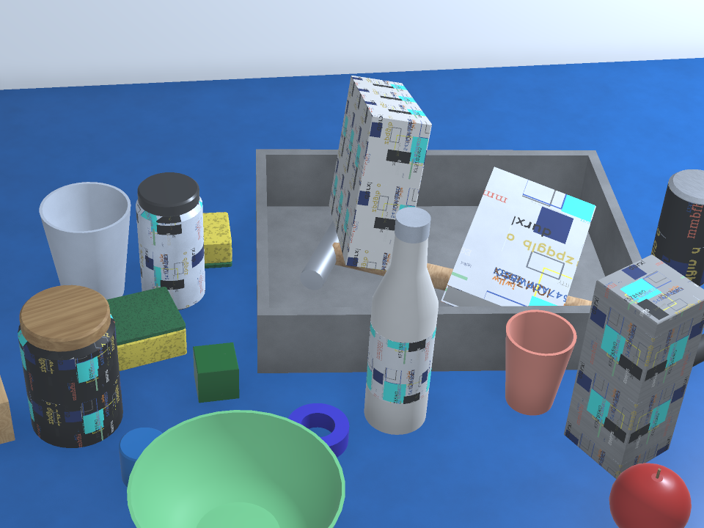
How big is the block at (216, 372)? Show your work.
Actual size ~ 5.3 cm
Endpoints: (213, 345), (219, 399)
Size in the image = sqrt((219 - 213)**2 + (399 - 345)**2) = 54 px
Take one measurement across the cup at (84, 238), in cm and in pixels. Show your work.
Actual size ~ 8.0 cm
Endpoints: (46, 236), (126, 242)
Size in the image = sqrt((126 - 46)**2 + (242 - 236)**2) = 80 px
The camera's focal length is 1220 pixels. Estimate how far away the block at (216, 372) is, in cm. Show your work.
Depth = focal length * actual size / size in the image = 1220 * 5.3 / 54 = 119.7 cm
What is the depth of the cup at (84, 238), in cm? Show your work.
Depth = focal length * actual size / size in the image = 1220 * 8.0 / 80 = 122.0 cm
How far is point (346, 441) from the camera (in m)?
1.133
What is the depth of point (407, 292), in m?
1.065
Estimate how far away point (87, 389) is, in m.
1.080
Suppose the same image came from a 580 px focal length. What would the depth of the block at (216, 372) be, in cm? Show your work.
Depth = focal length * actual size / size in the image = 580 * 5.3 / 54 = 56.9 cm
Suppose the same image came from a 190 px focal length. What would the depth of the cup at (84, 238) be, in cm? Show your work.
Depth = focal length * actual size / size in the image = 190 * 8.0 / 80 = 19.0 cm
